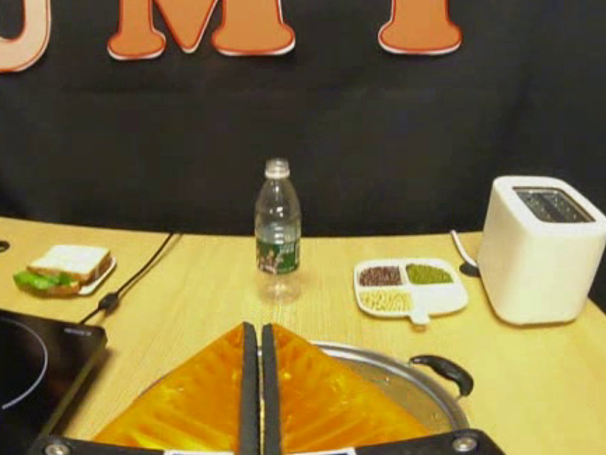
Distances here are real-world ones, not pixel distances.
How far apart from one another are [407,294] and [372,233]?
30.2 centimetres

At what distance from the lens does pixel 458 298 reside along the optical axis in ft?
1.87

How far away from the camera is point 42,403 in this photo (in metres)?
0.33

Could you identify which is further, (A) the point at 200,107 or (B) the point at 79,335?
(A) the point at 200,107

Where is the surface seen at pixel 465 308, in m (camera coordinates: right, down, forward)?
(0.216, 0.131, 0.567)

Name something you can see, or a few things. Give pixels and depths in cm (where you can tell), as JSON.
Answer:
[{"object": "toaster", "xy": [542, 251], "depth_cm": 45.9}, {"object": "divided dish", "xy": [409, 287], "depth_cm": 60.4}, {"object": "bench", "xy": [587, 430]}, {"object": "bottle", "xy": [276, 230], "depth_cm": 56.3}, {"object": "pot", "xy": [405, 381]}, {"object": "sandwich", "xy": [66, 269], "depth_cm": 58.2}]

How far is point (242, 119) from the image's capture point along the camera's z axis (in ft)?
2.58

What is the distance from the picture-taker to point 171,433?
0.09 m

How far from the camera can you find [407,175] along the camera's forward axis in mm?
822

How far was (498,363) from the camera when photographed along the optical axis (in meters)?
0.46

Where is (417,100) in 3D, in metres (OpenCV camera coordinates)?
(0.213, -0.251, 0.761)

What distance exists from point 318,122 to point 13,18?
67.2 cm

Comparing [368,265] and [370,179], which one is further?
[370,179]

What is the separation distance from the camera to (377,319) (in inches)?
22.27

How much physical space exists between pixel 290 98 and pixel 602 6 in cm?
70.6

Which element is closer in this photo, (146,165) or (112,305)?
(112,305)

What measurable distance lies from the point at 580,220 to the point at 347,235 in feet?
1.60

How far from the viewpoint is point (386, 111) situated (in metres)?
0.77
